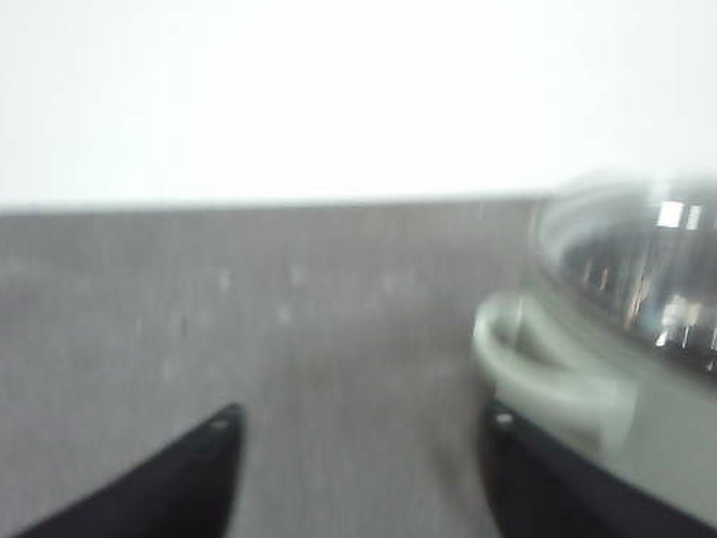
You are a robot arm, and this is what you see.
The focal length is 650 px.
Which is nearer to us in this shot, the spot at (399, 20) or the point seen at (700, 268)? Format: JSON
=> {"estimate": "point seen at (700, 268)"}
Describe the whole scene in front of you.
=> A pale greenish-grey pot-like container with a side handle and a shiny, reflective top sits at the right, partly cut off by the edge of the view. It rests on a greyish-brown surface with a bright white area behind it. Two dark, blurry gripper fingers reach in from the bottom.
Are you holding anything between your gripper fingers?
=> No, the gap between the fingers is empty.
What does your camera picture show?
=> It shows a pale, pot-like container with a handle and a shiny top on a greyish-brown surface, with your dark gripper fingers at the bottom.
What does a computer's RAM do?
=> It temporarily holds the data and programs that the computer is using.
How much distance separates the camera from the spot at (155, 171)? Give it in millimeters. Format: JSON
=> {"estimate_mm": 736}
